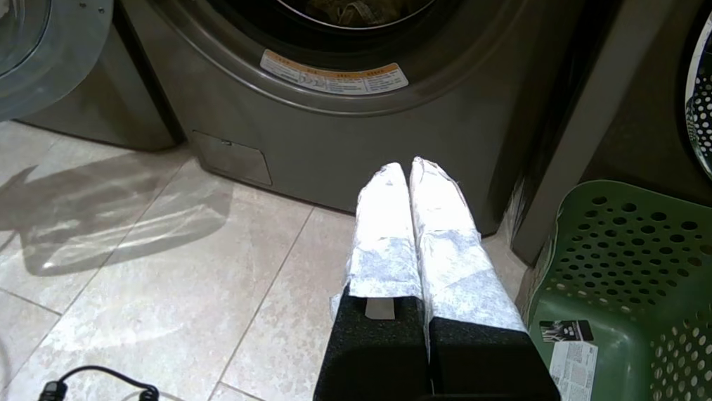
Question: From where this photo was taken, how far away is the spot at x=244, y=112 in m?
Answer: Somewhere near 0.819 m.

Question: What distance is there between the spot at x=403, y=33 and the spot at x=255, y=159 in m?
Answer: approx 0.418 m

Question: Which is at a greater distance from the camera, the spot at x=64, y=3 or the spot at x=125, y=372?
Answer: The spot at x=125, y=372 sits farther back.

Question: What's the camera depth reading for the spot at x=466, y=176 in m?
Answer: 0.756 m or so.

Question: How far apart are the spot at x=64, y=3 and the spot at x=62, y=81 in real space, point to point in m?
Answer: Roughly 0.134 m.

Question: Under 1.9 m from the camera, the spot at x=255, y=159? (Y/N)
Answer: Y

